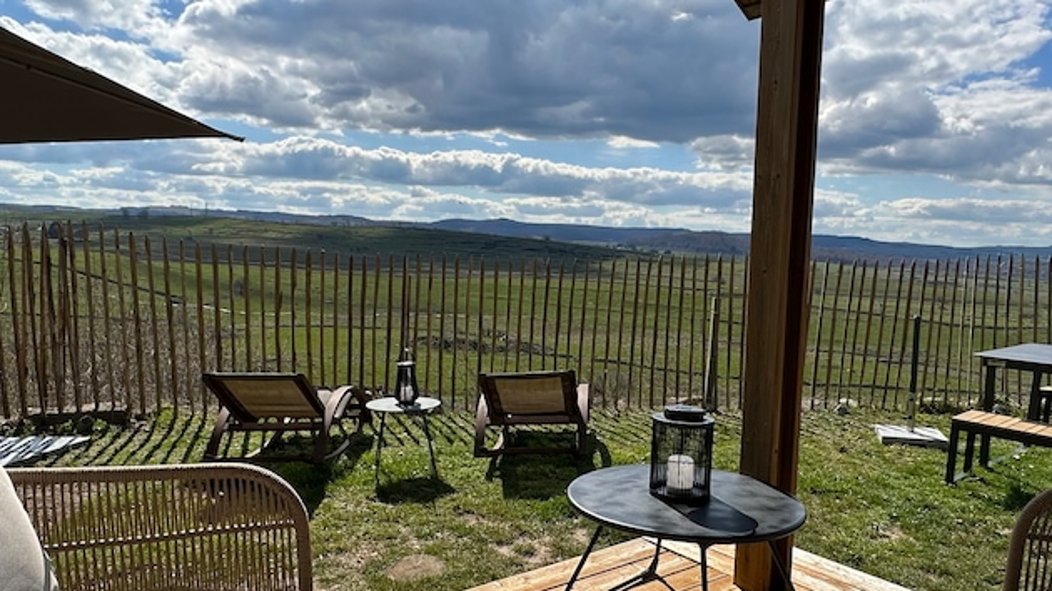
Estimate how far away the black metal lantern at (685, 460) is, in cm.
254.1
